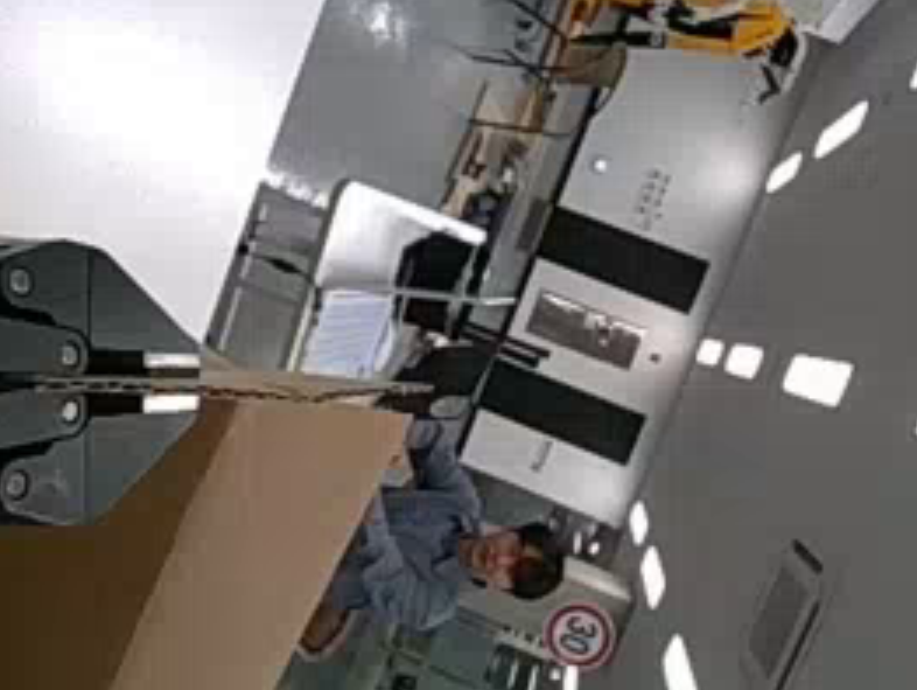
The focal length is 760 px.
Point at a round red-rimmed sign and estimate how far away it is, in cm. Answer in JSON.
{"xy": [579, 625], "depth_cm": 486.5}
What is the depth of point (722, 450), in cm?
710.3
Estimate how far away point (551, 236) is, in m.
10.55
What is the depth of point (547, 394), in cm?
1078.4
